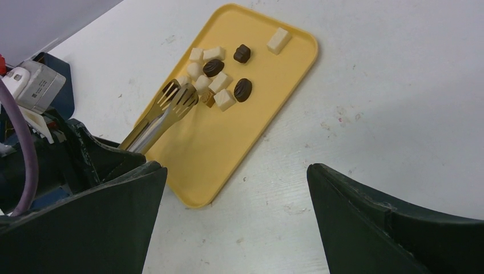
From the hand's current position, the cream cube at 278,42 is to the right.
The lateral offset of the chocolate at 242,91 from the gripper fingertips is 7mm to the right.
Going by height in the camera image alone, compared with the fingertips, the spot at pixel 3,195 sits lower.
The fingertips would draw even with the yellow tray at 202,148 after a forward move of 155mm.
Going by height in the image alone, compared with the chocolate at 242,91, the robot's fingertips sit lower.
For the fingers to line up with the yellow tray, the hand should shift 56mm to the left.
